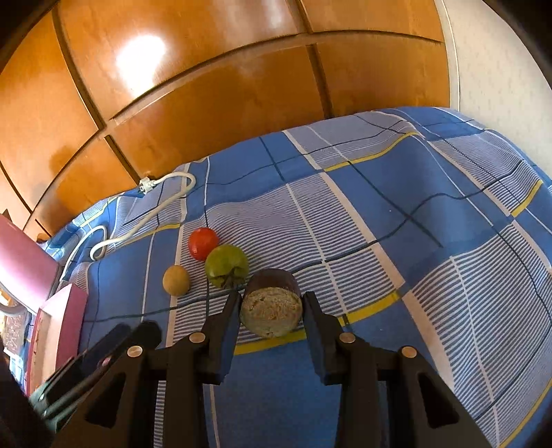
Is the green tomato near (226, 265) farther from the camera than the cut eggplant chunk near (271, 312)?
Yes
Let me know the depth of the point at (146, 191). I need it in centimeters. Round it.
34 cm
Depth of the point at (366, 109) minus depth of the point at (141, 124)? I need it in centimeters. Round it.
5 cm
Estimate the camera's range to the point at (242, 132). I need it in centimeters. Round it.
34 cm
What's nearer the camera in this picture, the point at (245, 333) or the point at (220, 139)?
The point at (245, 333)
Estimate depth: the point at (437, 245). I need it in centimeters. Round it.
11 cm
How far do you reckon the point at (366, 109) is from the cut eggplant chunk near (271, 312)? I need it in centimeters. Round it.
42 cm
